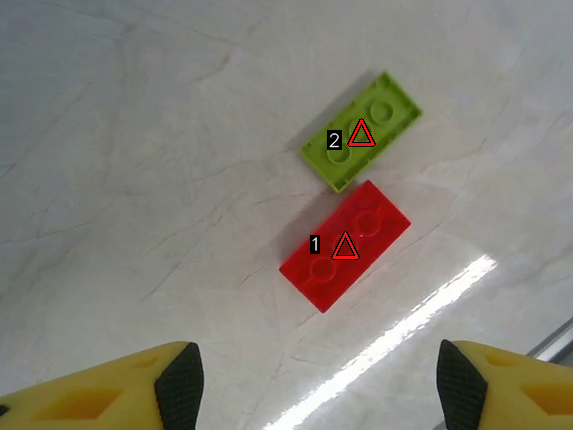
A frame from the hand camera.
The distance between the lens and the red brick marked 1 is 8 inches.
